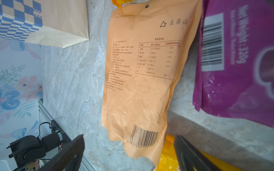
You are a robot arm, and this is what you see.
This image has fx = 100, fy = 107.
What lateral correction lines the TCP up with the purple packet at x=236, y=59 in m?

From here, 0.09 metres right.

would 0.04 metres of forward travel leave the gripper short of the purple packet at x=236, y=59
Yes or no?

No.

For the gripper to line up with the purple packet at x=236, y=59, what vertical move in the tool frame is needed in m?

0.07 metres up in the tool frame.

